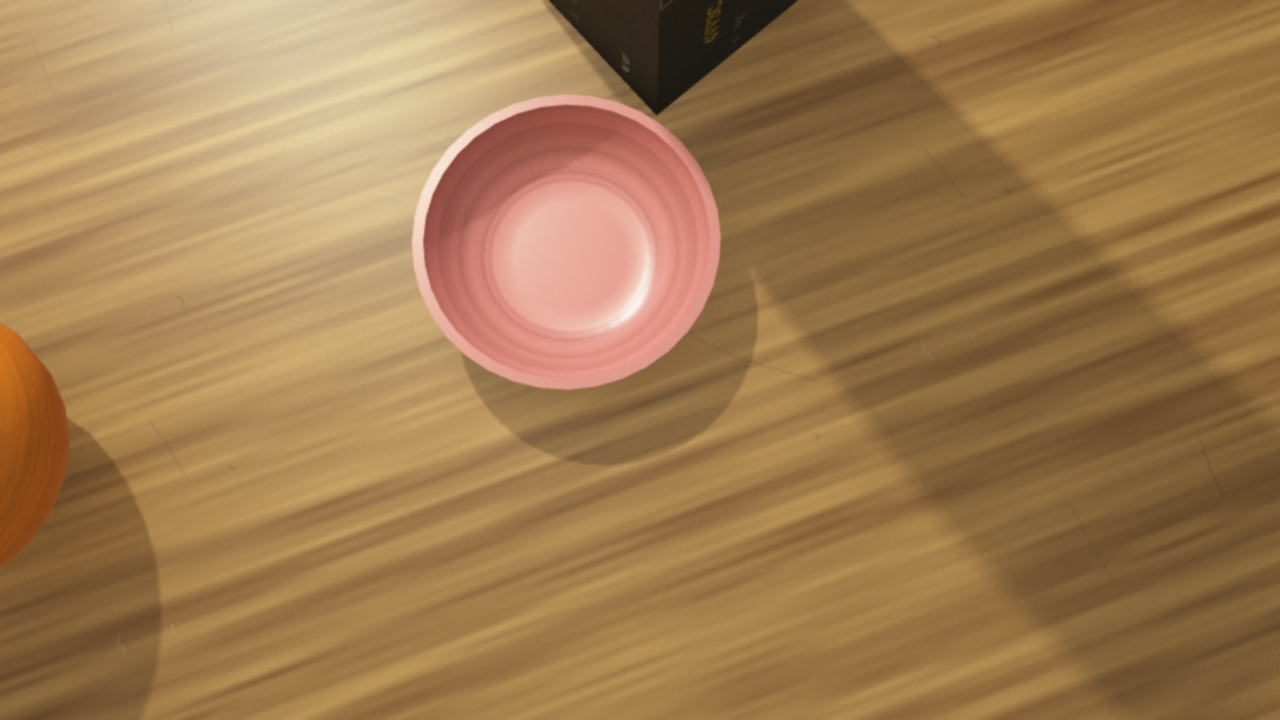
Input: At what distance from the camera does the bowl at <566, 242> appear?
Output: 34.0 cm
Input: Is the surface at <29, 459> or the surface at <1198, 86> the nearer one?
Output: the surface at <29, 459>
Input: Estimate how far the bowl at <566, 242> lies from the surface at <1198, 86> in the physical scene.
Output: 19.8 cm
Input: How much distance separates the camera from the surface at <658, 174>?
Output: 33.7 cm
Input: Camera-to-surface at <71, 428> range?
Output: 33.3 cm
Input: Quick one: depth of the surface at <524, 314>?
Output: 33.6 cm
